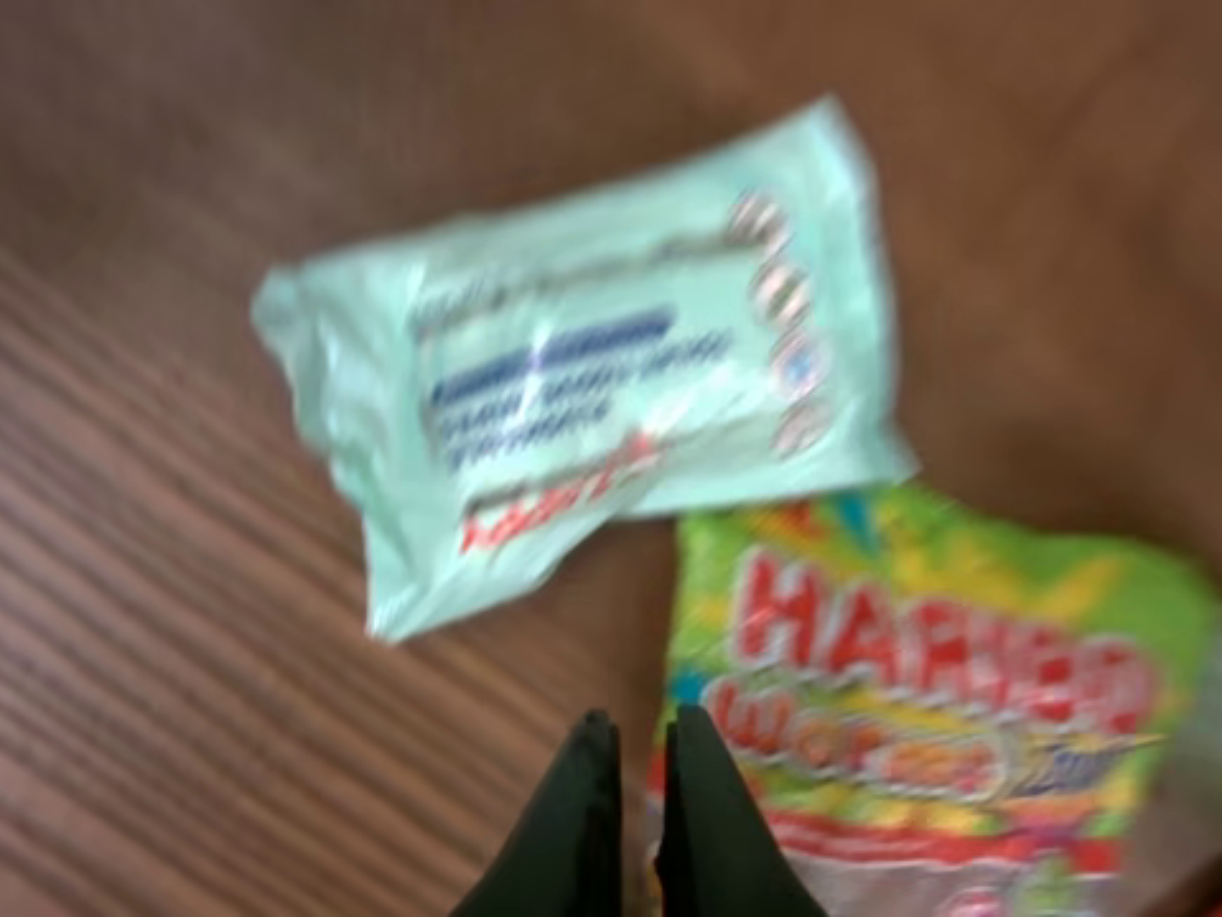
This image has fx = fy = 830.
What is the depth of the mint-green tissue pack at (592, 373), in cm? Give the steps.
True span ≈ 12.9 cm
Edges: (323, 459), (886, 280)
Span in the image = sqrt((886 - 323)^2 + (459 - 280)^2) = 591 px
Distance from the camera = focal length * true span / span in the image = 830 * 12.9 / 591 = 18.1 cm
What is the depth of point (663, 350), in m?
0.170
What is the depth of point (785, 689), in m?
0.180
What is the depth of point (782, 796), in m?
0.176
